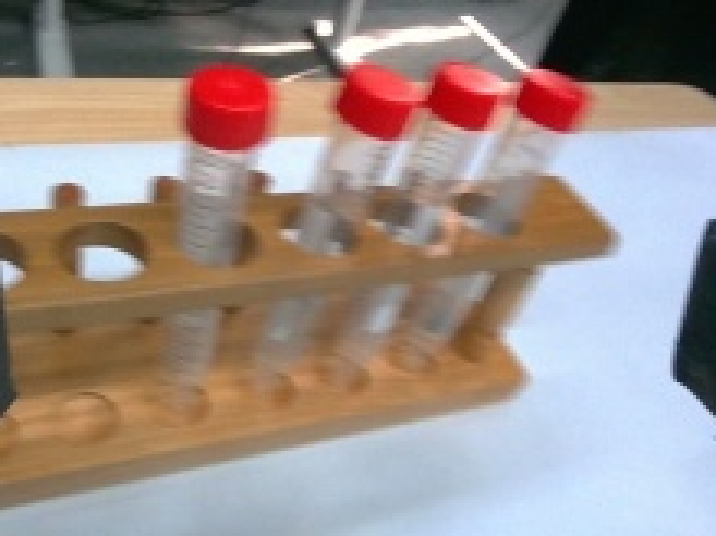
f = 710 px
Depth reading at the spot at (178, 446) in centimetres? Just the number.
22.0
Along the viewing direction, how far away is the spot at (99, 17) in centimetres? Just the number.
165.8
The spot at (599, 93): less than 40 centimetres from camera? True or false?
False
Tell me if the spot at (158, 210) is beyond 46 centimetres from the camera. True or false?
False
Estimate depth: the spot at (488, 521). Measure in centimetres. Just the number.
25.1
Where along the depth axis is the spot at (129, 220), counting from the camera in centimetres? Just the number.
18.1
What depth would a depth sensor at the camera report for the spot at (639, 315) in centimetres? Just the number.
36.1
Find the distance between the spot at (158, 210) and the spot at (129, 220). Measure in centimetres. Just the number.
0.9
